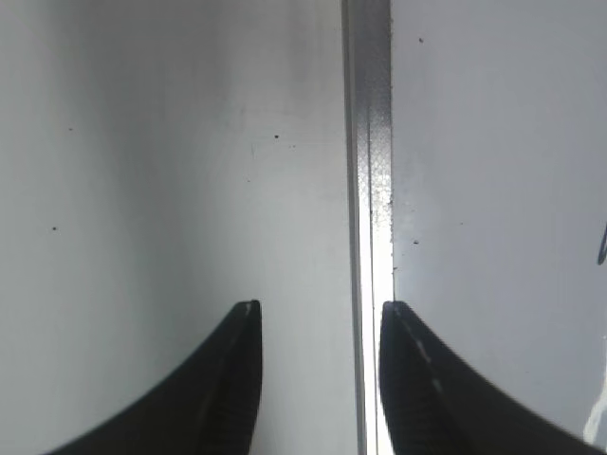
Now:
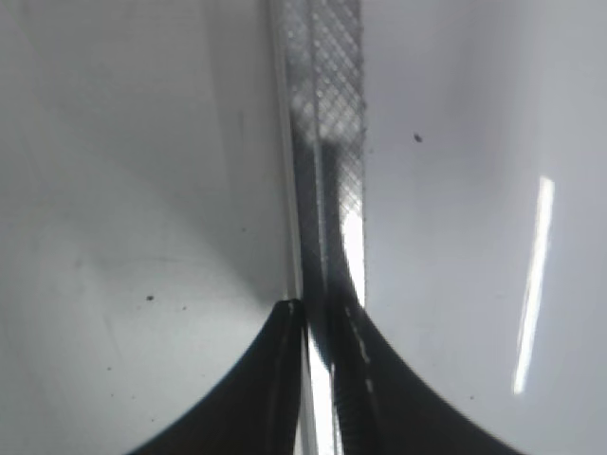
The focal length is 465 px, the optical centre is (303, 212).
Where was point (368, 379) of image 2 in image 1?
on the gripper
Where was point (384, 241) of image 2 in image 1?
[405, 112]
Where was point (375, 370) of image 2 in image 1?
on the gripper
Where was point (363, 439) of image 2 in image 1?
on the gripper
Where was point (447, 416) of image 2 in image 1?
on the gripper
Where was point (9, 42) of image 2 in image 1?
out of view
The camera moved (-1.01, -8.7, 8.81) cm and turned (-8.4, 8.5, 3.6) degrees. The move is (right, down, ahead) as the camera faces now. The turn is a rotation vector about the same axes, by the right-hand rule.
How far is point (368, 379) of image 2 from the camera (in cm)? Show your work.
Same point in image 1: it moves with the camera, so can't triangulate
Depth ≈ 8.1 cm
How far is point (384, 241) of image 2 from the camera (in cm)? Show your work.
Same point in image 1: (405, 112)
Lens distortion: small
With the camera's turn undone = (405, 112) rotated by (8.4, -8.5, -3.6) degrees = (329, 36)
Disparity in y = 36 − 241 = -205 px
Pixels from centre = 36 − 212 = -176 px
Depth = (focal length × move down − pixels from centre × move ahead) / disparity = (465 × (-8.7) − (-176) × 8.81) / (-205) = (-4045.5 − (-1550.56)) / (-205) = -2494.94 / (-205) = 12.2 cm
